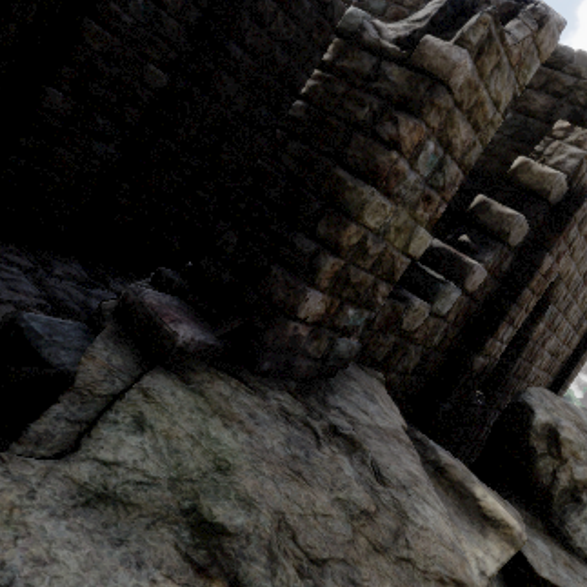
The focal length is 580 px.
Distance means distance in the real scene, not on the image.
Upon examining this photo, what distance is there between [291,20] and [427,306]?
18.8ft

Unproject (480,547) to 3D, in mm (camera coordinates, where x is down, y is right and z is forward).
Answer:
(2436, 1823, 5456)

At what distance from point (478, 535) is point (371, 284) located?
272cm

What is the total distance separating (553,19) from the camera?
5184 millimetres

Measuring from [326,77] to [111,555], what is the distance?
13.9ft

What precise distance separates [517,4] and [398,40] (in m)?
1.26

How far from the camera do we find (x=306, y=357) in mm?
5440

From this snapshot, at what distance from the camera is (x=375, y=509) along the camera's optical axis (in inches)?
156

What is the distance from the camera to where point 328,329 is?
5.45 m

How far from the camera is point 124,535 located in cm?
280

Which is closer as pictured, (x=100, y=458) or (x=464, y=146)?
(x=100, y=458)

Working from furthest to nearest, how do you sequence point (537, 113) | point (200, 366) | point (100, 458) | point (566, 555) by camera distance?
point (537, 113), point (566, 555), point (200, 366), point (100, 458)

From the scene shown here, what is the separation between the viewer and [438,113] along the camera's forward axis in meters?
4.79

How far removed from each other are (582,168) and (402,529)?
24.0 ft

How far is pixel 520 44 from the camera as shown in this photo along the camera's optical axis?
507cm

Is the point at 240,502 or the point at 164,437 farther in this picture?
the point at 164,437

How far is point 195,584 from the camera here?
2766 mm

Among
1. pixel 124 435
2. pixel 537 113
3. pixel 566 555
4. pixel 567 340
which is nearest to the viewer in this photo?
pixel 124 435

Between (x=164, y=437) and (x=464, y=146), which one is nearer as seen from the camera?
(x=164, y=437)

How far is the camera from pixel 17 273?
7.30 metres

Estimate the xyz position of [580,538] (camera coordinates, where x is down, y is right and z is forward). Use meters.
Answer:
(3.71, 4.38, 8.43)

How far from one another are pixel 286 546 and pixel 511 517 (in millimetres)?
3843

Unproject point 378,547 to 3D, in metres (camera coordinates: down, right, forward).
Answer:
(1.61, 0.56, 3.68)
